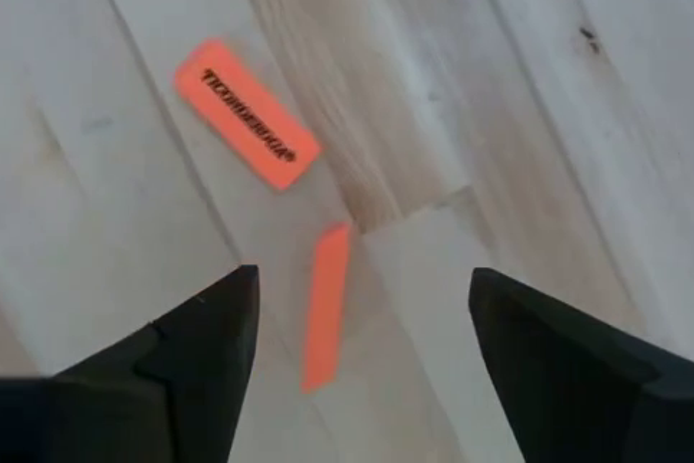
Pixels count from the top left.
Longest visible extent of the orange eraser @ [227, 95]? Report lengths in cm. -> 5.6 centimeters
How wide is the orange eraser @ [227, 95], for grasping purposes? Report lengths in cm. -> 2.2 centimeters
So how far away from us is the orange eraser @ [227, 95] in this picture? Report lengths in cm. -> 15.9 centimeters
